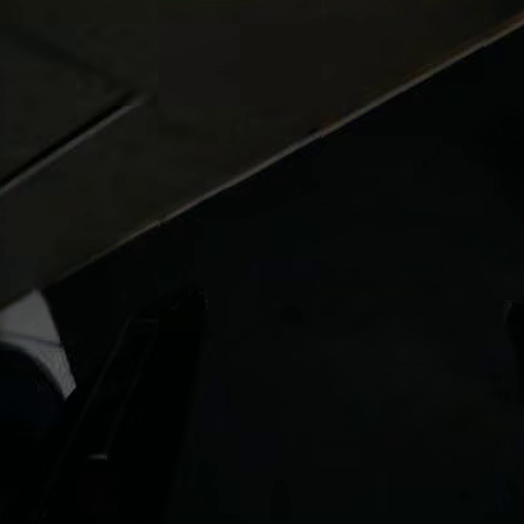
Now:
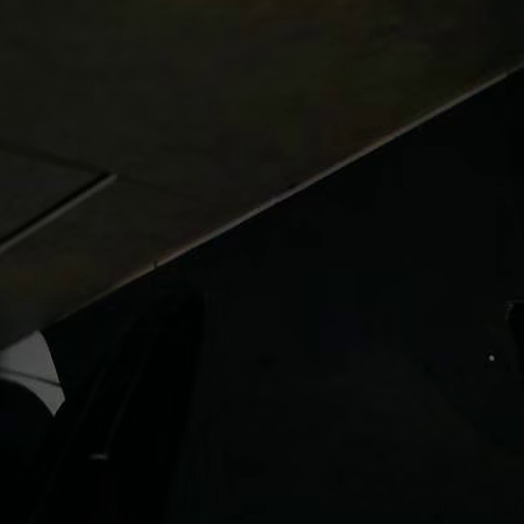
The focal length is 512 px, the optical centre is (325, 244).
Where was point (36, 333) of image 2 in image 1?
[35, 292]
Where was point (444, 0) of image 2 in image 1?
out of view
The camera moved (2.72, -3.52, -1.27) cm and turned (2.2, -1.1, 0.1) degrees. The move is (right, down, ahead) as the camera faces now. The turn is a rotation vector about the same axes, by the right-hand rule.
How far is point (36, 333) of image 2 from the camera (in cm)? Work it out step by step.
Same point in image 1: (35, 292)
Lens distortion: small
With the camera's turn undone = (35, 292) rotated by (-2.2, 1.1, -0.1) degrees = (47, 312)
Disparity in y = 312 − 333 = -21 px
Pixels from centre = 312 − 244 = 68 px
Depth = (focal length × move down − pixels from centre × move ahead) ÷ disparity = (512 × (-3.52) − 68 × (-1.27)) ÷ (-21) = (-1802.24 − (-86.36)) ÷ (-21) = -1715.88 ÷ (-21) = 81.7 cm
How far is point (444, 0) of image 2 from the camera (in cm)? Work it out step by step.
Same point in image 1: out of view, so can't triangulate
Estimated depth ≈ 37.7 cm
